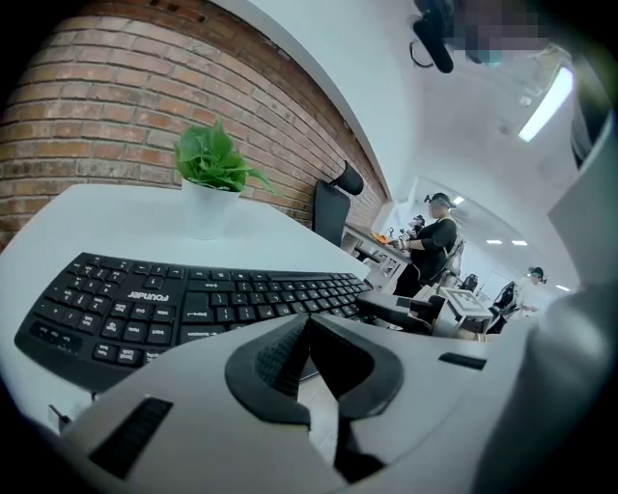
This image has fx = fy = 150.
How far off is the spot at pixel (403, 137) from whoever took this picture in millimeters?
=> ~1265 millimetres
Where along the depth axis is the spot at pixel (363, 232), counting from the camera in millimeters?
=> ~1449 millimetres
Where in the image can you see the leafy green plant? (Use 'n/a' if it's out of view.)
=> (214, 165)
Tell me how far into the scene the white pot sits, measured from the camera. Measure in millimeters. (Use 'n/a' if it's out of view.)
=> ~199 millimetres
